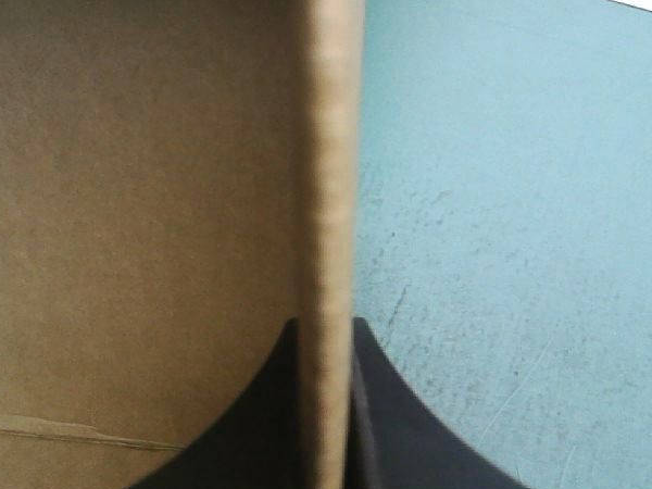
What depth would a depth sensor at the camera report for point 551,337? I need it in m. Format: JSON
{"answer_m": 0.335}
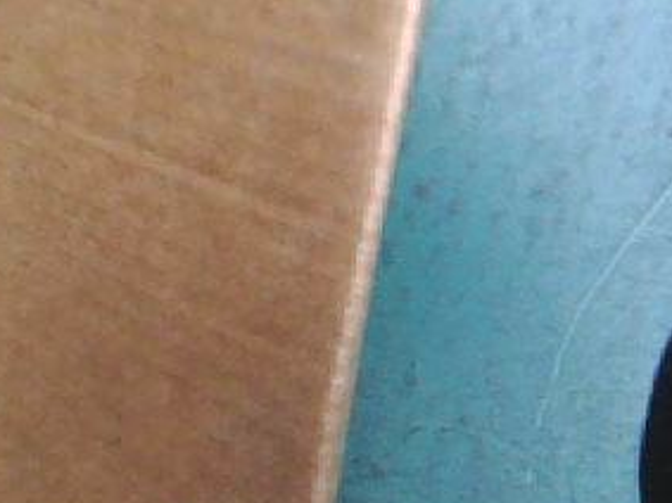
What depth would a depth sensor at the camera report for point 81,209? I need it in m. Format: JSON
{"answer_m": 0.173}
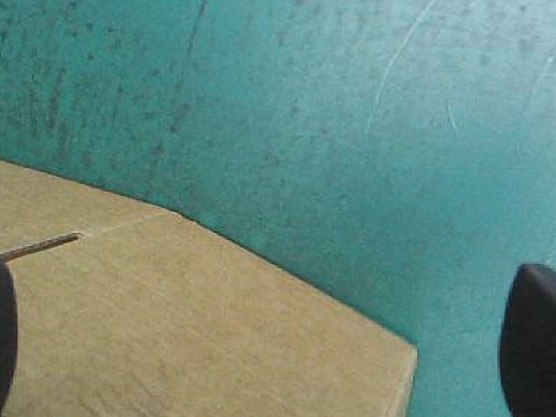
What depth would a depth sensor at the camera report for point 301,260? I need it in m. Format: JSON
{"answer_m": 0.270}
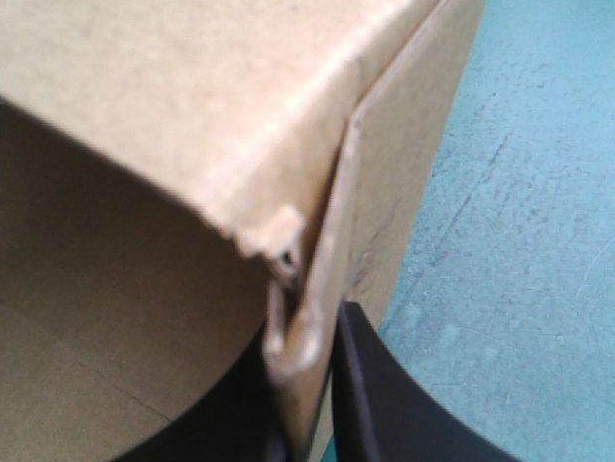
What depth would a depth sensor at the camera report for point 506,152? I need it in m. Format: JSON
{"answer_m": 0.309}
